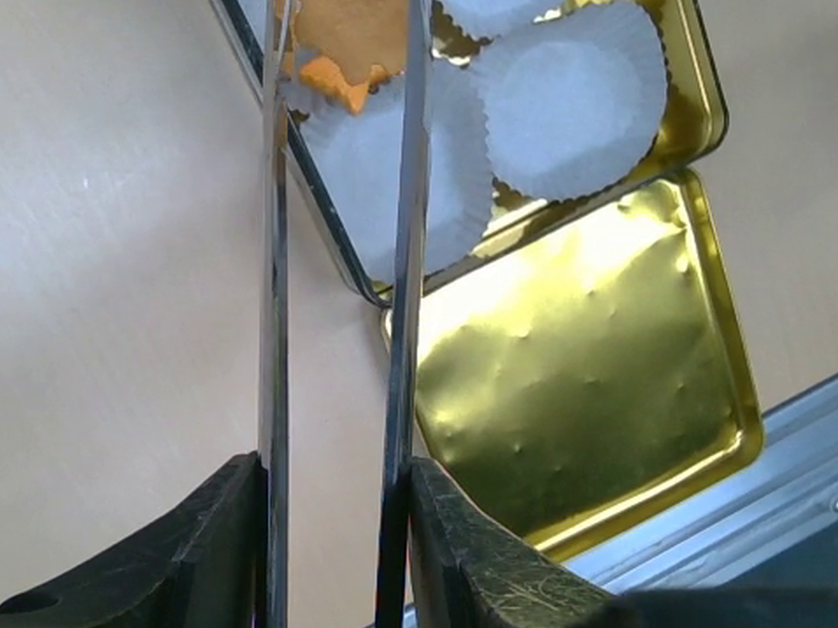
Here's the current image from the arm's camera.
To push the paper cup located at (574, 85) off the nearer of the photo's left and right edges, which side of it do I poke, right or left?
Left.
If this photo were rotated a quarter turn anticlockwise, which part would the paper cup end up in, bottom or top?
Top.
